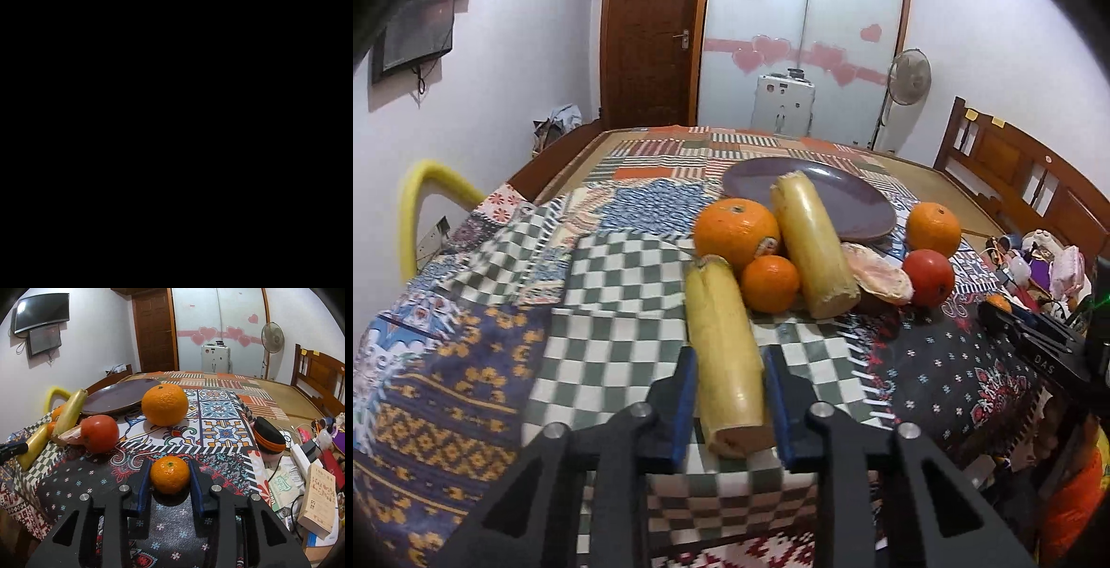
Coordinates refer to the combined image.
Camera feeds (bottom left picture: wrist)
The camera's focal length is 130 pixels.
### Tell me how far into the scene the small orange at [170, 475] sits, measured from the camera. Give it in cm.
9.6 cm.

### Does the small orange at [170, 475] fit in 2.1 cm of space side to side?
No.

